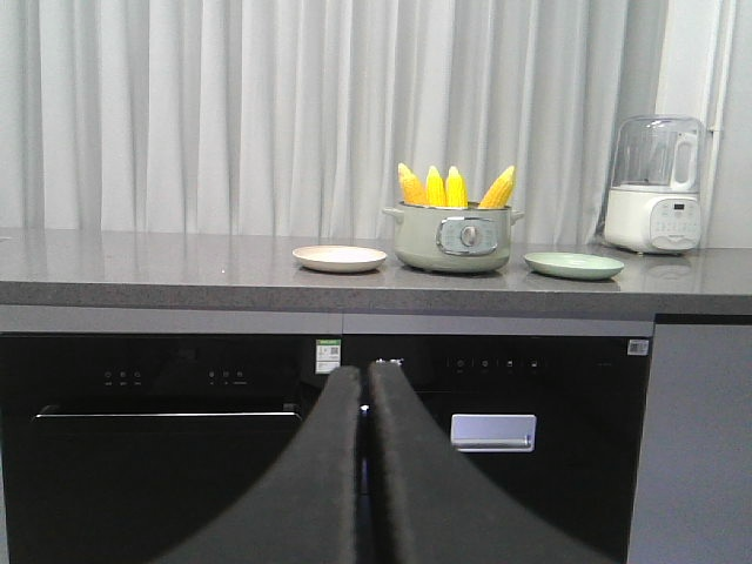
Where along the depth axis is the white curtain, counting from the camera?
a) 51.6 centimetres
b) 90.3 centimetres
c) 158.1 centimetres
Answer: c
